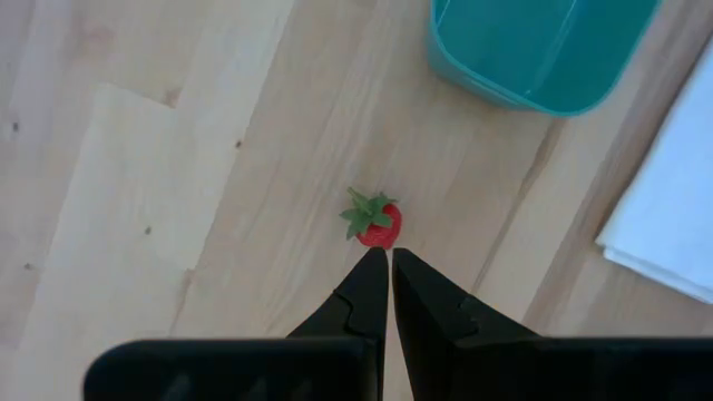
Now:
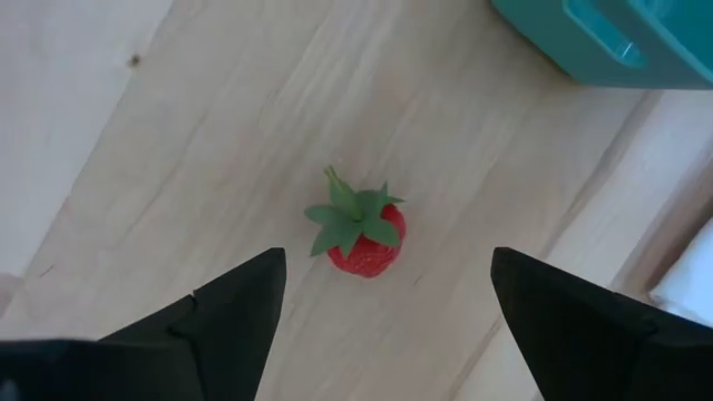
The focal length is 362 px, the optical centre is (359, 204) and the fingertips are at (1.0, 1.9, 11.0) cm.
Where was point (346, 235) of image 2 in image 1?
[363, 225]
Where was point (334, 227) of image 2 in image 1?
[357, 221]
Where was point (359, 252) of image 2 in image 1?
[371, 234]
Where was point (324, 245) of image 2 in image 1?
[353, 232]
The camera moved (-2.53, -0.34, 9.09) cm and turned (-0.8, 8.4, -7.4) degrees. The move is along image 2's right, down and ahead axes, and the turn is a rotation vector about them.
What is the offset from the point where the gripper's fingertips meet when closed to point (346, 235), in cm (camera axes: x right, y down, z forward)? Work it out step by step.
Same point in image 1: (363, 225)
Lens distortion: small
With the camera's turn undone = (363, 225) rotated by (0.8, -8.4, 7.4) degrees = (307, 217)
Shift in x = 307 - 346 = -39 px
Pixels from centre = 307 - 359 = -52 px
Depth = (focal length * move right - pixels from centre * move ahead) / shift = (362 * (-2.53) - (-52) * 9.09) / (-39) = (-915.86 - (-472.68)) / (-39) = -443.18 / (-39) = 11.4 cm
Right of the camera = (x - centre x) * depth / focal length = (346 - 359) * 11.4 / 362 = -0.4 cm
Down from the camera = (y - centre y) * depth / focal length = (235 - 204) * 11.4 / 362 = 1.0 cm
Offset = (right, down, depth) - fingertips = (-0.4, 1.0, 11.4) - (1.0, 1.9, 11.0) = (-1.4, -0.9, 0.4) cm
Would closing now pinch that exact spot? maybe
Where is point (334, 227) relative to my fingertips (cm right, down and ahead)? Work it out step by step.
Same point in image 1: (357, 221)
Lens distortion: small
With the camera's turn undone = (357, 221) rotated by (0.8, -8.4, 7.4) degrees = (302, 212)
Shift in x = 302 - 334 = -32 px
Pixels from centre = 302 - 359 = -57 px
Depth = (focal length * move right - pixels from centre * move ahead) / shift = (362 * (-2.53) - (-57) * 9.09) / (-32) = (-915.86 - (-518.13)) / (-32) = -397.73 / (-32) = 12.4 cm
Right of the camera = (x - centre x) * depth / focal length = (334 - 359) * 12.4 / 362 = -0.9 cm
Down from the camera = (y - centre y) * depth / focal length = (227 - 204) * 12.4 / 362 = 0.8 cm
Offset = (right, down, depth) - fingertips = (-0.9, 0.8, 12.4) - (1.0, 1.9, 11.0) = (-1.9, -1.1, 1.4) cm
Would closing now pinch that exact spot? no
